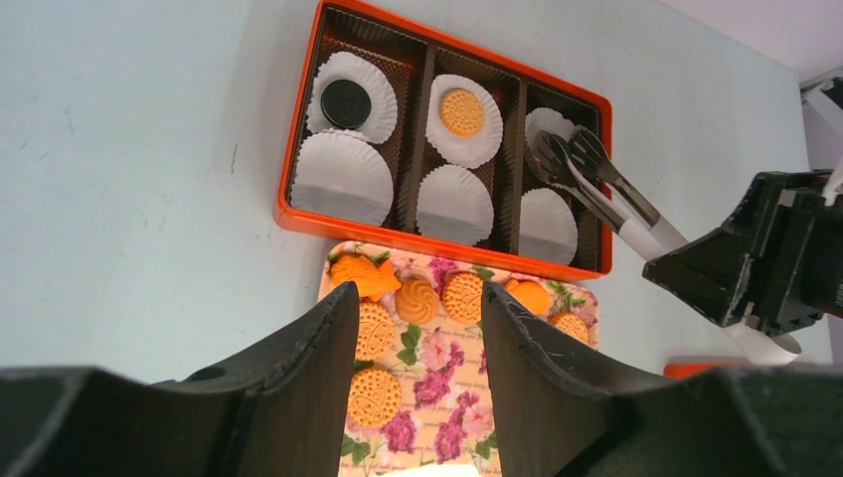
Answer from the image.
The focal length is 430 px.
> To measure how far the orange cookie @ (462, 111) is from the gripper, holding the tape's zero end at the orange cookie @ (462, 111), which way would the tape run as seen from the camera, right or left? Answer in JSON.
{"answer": "left"}
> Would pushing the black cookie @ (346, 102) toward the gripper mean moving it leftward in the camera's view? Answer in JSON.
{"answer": "no"}
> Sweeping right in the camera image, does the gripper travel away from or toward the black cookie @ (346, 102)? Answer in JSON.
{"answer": "away from"}
